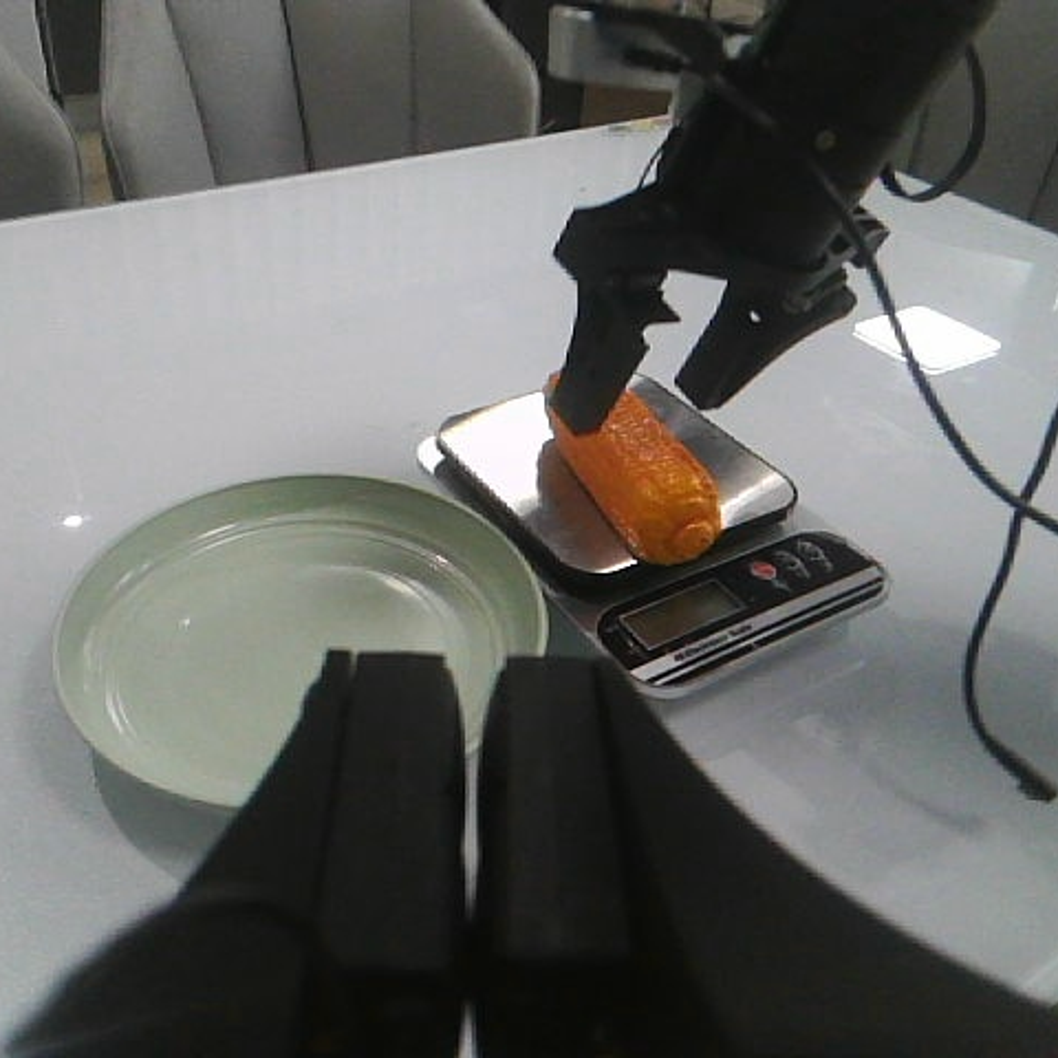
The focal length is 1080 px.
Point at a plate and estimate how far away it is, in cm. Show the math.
Location: (195, 633)
Edges: (57, 688), (531, 576)
Apparent size = √((531 - 57)² + (688 - 576)²) = 487 px
Actual size ≈ 19.5 cm
Depth = focal length · actual size / apparent size = 1080 · 19.5 / 487 = 43.2 cm
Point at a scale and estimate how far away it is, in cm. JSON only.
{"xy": [772, 583], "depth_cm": 48.0}
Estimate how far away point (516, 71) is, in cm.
117.8
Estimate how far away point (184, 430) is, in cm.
60.5
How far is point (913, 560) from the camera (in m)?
0.536
